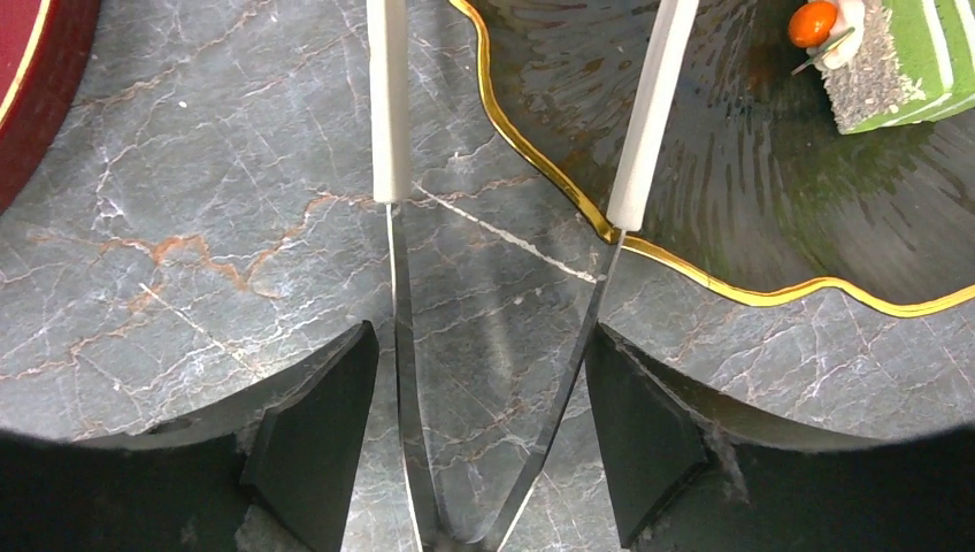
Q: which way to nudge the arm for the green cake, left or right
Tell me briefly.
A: Right, as far as I can tell.
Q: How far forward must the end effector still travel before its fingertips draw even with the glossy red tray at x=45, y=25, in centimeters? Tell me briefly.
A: 4.8 centimetres ahead.
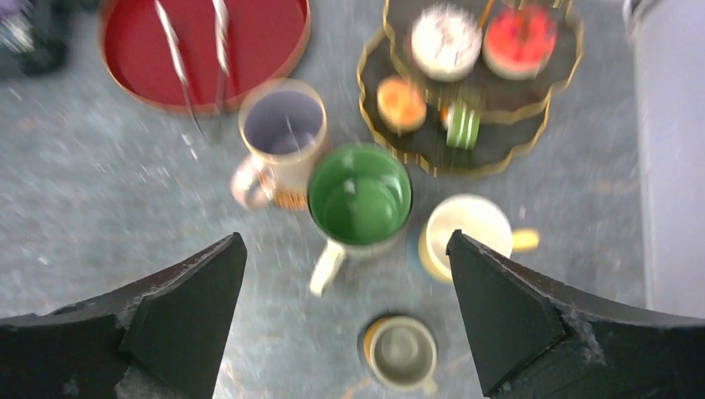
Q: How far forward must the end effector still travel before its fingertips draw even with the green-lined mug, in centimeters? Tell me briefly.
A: 17.6 centimetres ahead.
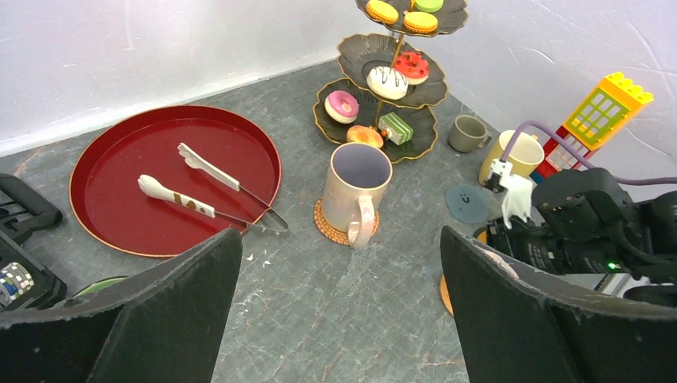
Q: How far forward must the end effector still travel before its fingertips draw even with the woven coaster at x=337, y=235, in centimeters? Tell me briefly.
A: 20.7 centimetres ahead.
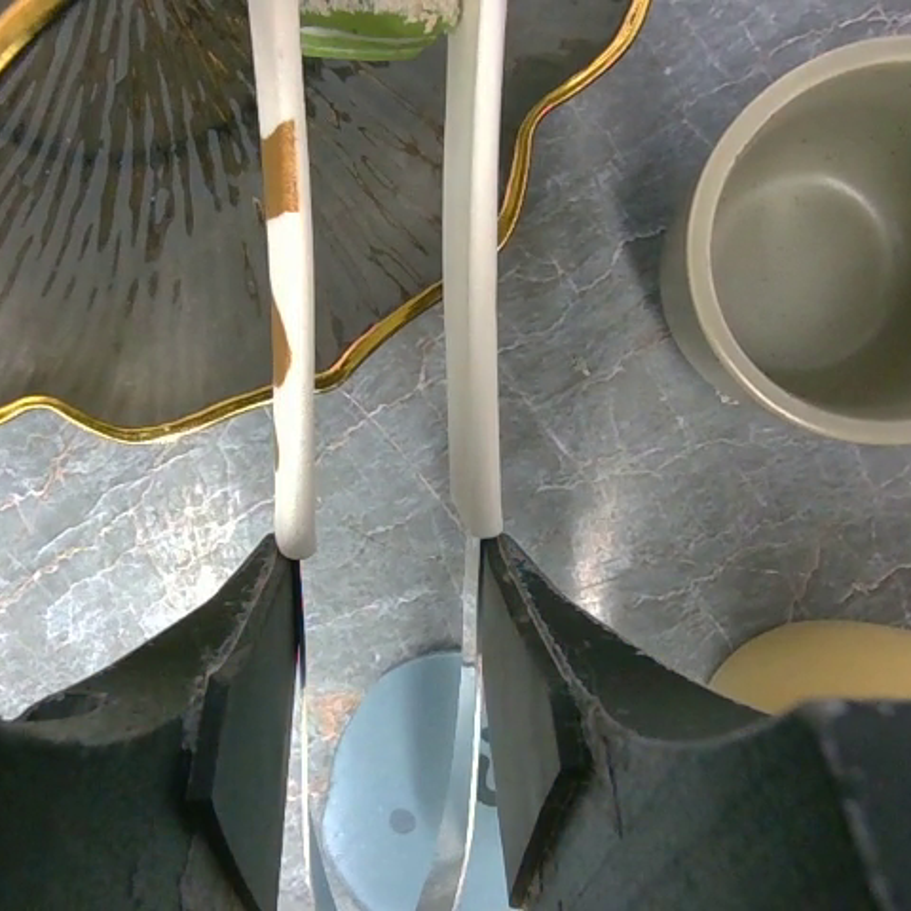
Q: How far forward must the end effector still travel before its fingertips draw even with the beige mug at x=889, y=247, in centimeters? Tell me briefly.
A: 6.6 centimetres ahead.
